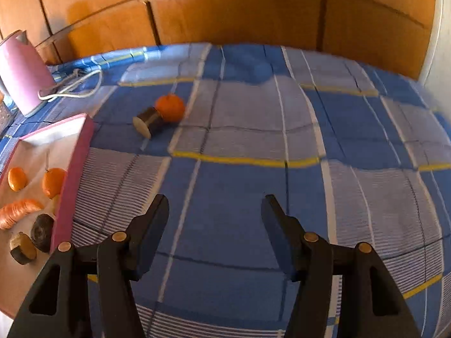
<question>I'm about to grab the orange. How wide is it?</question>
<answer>About 37 millimetres</answer>
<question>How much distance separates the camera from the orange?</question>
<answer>About 243 millimetres</answer>
